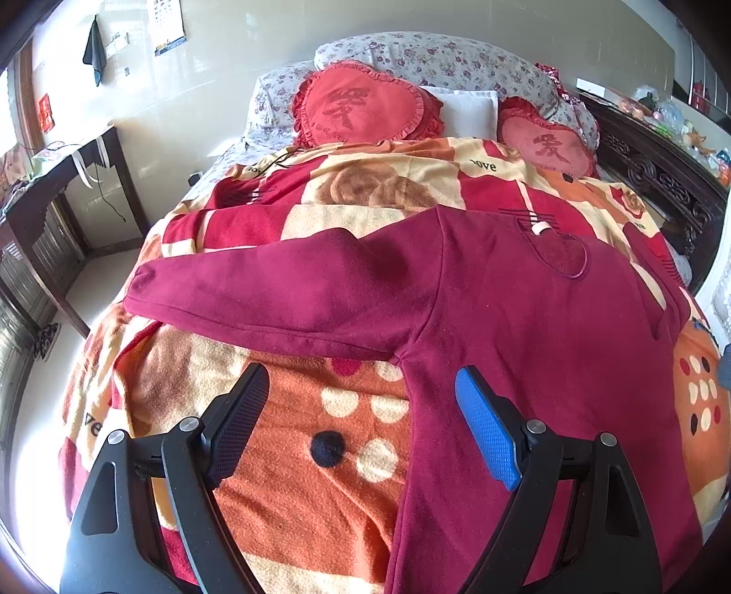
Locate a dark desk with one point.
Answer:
(55, 192)

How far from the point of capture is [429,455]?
0.589 ft

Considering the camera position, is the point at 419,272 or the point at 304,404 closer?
the point at 304,404

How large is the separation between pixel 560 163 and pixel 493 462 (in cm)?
92.8

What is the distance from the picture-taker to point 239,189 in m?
0.452

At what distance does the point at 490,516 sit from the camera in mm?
144

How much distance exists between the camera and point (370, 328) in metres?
0.247

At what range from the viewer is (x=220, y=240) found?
1.072ft

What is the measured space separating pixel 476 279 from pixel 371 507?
228 mm

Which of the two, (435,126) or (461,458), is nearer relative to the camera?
(461,458)

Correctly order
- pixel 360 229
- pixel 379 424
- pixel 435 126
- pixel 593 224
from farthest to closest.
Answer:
1. pixel 435 126
2. pixel 593 224
3. pixel 360 229
4. pixel 379 424

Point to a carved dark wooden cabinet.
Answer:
(658, 174)

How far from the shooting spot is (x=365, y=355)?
9.14 inches

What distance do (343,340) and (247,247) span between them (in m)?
0.168

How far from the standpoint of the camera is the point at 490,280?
0.874 feet

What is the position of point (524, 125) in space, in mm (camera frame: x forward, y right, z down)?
(675, 535, -567)

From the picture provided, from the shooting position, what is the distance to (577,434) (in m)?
0.171

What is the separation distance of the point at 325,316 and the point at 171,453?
0.656 ft

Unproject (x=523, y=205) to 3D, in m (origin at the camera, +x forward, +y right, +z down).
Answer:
(0.414, 0.284, -0.163)
